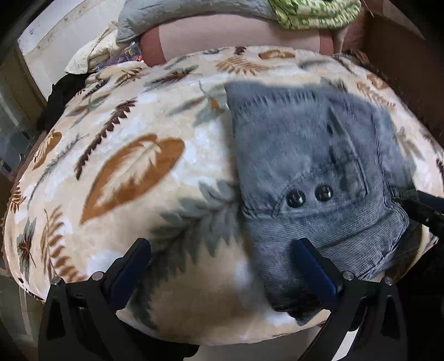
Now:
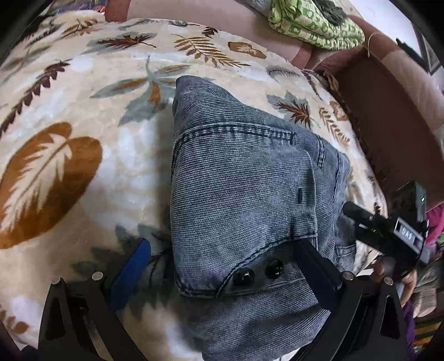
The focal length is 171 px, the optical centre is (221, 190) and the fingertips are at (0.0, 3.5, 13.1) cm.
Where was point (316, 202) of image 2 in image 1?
[346, 132]
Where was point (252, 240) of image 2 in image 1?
[296, 165]
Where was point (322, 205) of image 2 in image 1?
[358, 137]
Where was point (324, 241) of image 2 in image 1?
[368, 165]
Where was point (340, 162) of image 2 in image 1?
[373, 109]
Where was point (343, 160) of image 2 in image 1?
[378, 109]
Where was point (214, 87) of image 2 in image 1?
[252, 84]
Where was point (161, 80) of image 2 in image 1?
[216, 94]
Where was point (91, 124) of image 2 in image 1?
[171, 131]
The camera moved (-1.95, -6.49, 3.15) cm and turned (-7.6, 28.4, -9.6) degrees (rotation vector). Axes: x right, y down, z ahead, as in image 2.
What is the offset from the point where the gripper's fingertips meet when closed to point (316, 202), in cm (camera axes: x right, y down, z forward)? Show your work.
In image 1: (346, 132)
Lens distortion: too large to triangulate
Estimated depth ≈ 11.2 cm
Right of the camera ≈ 7.0 cm
Down from the camera ≈ 0.8 cm
Offset = (right, down, depth) − fingertips = (7.0, 0.8, 11.2) − (0.0, 3.5, 13.1) = (7.0, -2.7, -1.9) cm
Between the fingers? no
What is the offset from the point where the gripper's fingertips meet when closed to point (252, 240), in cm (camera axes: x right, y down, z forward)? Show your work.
In image 1: (296, 165)
Lens distortion: small
Corrected for the turn = (296, 165) rotated by (7.6, -28.4, 9.6) degrees = (213, 149)
Disparity in y = 149 − 240 = -91 px
Pixels from centre = 149 − 190 = -41 px
Depth = (focal length × move down − pixels from centre × move ahead) ÷ disparity = (171 × (-6.49) − (-41) × 3.15) ÷ (-91) = (-1109.79 − (-129.15)) ÷ (-91) = -980.64 ÷ (-91) = 10.8 cm
Right of the camera = (x − centre x) × depth ÷ focal length = (252 − 221) × 10.8 ÷ 171 = 2.0 cm
Down from the camera = (y − centre y) × depth ÷ focal length = (240 − 190) × 10.8 ÷ 171 = 3.2 cm
Offset = (right, down, depth) − fingertips = (2.0, 3.2, 10.8) − (0.0, 3.5, 13.1) = (2.0, -0.3, -2.3) cm
Between the fingers? maybe
